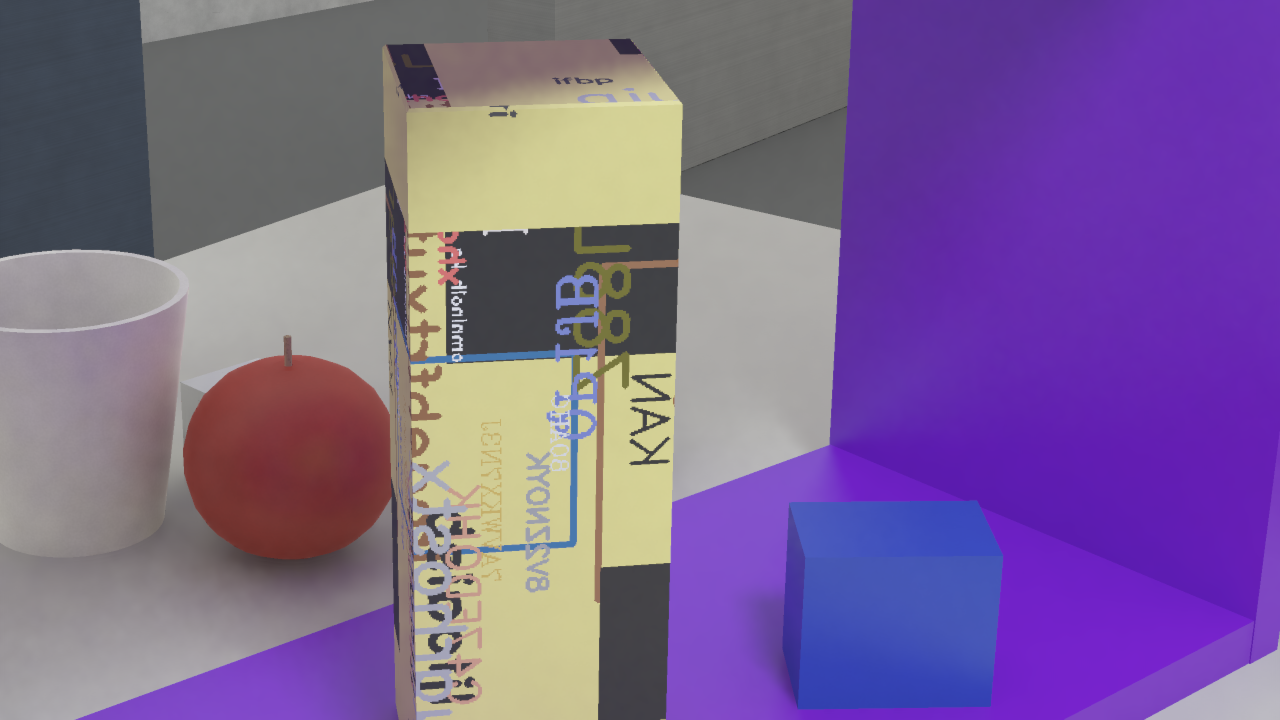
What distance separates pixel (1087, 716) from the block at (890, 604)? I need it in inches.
2.7
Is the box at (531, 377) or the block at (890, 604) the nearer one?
box
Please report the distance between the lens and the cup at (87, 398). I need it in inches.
30.0
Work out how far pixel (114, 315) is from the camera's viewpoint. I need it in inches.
32.5
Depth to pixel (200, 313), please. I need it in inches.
39.9
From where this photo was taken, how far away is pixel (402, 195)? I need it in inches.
22.2
